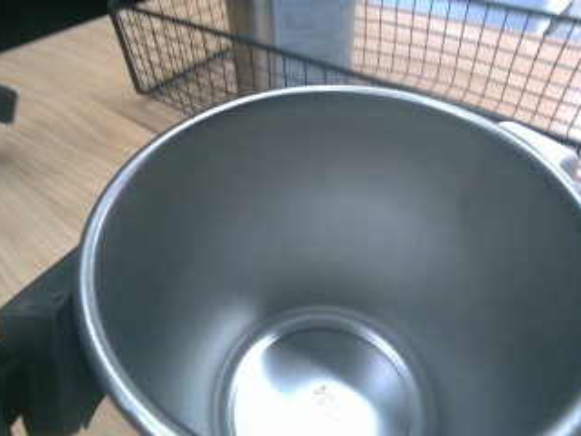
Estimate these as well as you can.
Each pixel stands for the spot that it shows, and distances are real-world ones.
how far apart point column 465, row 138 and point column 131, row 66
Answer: approx. 30.7 cm
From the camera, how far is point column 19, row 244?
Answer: approx. 23.3 cm
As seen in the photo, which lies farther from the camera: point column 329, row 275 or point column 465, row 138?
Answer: point column 329, row 275
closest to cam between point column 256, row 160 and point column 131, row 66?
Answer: point column 256, row 160
